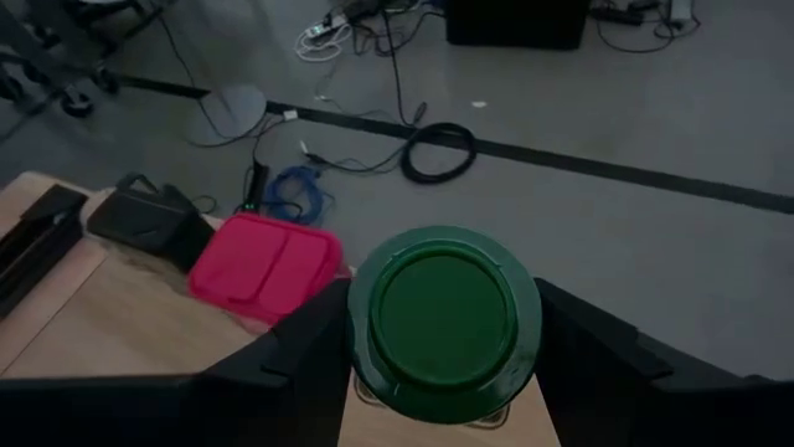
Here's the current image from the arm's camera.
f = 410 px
Measured from the fingertips, the green-lidded jar is 1.0 inches away.
